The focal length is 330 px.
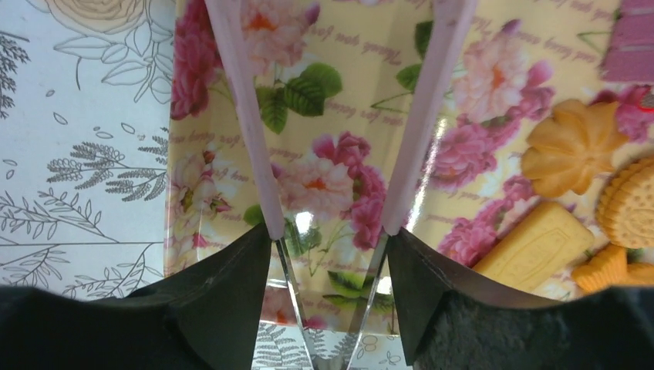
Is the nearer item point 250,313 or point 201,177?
point 250,313

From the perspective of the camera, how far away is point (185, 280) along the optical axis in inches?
3.23

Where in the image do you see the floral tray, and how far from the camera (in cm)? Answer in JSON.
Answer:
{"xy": [339, 108], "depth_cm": 13.1}

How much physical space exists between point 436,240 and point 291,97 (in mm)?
96

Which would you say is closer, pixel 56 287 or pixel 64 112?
pixel 64 112

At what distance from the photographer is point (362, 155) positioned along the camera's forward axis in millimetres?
140

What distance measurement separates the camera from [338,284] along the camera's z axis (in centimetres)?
17.0

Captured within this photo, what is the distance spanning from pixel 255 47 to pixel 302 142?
0.128 ft

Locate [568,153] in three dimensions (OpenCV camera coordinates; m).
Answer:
(0.097, -0.014, 0.135)

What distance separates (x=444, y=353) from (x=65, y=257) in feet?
0.552

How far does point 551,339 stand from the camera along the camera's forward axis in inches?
1.72

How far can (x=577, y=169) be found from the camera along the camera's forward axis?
13.6 cm

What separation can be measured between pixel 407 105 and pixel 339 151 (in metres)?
0.033

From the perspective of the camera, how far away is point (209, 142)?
0.437ft

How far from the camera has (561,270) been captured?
0.583 ft

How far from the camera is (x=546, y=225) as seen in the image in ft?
0.500

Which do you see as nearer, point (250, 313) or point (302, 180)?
point (250, 313)

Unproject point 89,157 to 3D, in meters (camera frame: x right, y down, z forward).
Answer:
(-0.098, -0.013, 0.134)
